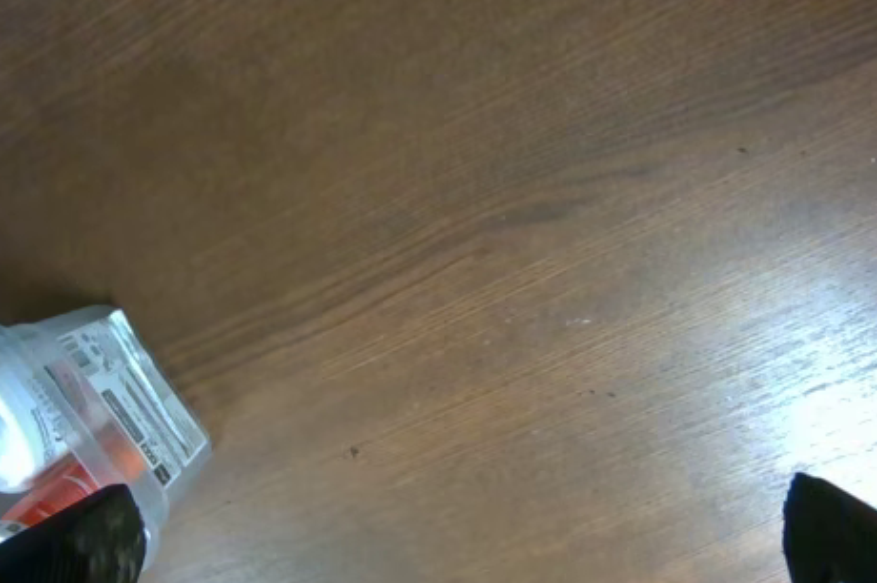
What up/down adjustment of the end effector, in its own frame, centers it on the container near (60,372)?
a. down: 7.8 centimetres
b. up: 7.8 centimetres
a
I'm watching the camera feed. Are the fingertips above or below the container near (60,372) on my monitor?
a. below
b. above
a
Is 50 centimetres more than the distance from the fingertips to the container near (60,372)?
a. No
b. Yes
b
